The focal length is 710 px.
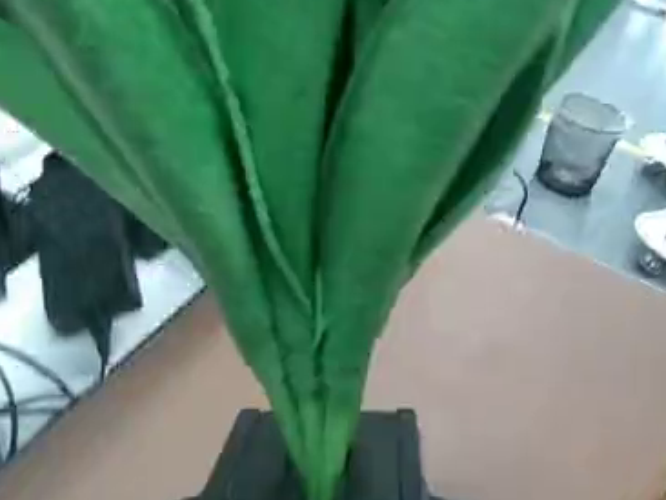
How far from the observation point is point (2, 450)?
1.928ft

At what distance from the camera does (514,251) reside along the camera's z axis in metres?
0.876

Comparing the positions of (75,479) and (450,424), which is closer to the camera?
(75,479)

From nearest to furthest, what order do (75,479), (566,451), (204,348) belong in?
(75,479), (566,451), (204,348)

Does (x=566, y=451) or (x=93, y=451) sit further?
(x=566, y=451)

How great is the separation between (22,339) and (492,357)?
0.461 meters

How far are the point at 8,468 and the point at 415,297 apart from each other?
1.411ft

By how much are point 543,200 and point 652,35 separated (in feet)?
7.064

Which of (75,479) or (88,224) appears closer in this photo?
(75,479)

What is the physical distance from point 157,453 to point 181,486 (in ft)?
0.126

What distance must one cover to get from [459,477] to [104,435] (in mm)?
307

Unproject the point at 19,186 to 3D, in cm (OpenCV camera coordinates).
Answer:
(-37.0, -7.6, 85.0)

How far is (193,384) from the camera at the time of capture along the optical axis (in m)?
0.663

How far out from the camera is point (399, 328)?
752 millimetres

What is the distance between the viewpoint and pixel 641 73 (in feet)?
11.488

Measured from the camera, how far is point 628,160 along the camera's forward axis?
9.071 feet

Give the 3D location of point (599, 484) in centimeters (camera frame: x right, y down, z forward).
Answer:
(24.1, 21.2, 62.6)

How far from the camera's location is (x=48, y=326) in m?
0.694

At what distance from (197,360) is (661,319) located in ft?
1.743

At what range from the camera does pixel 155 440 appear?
61.2 cm

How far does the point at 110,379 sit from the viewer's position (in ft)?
2.159

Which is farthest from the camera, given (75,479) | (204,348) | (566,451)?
(204,348)

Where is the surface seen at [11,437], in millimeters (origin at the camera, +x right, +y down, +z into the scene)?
(-263, 154, 597)
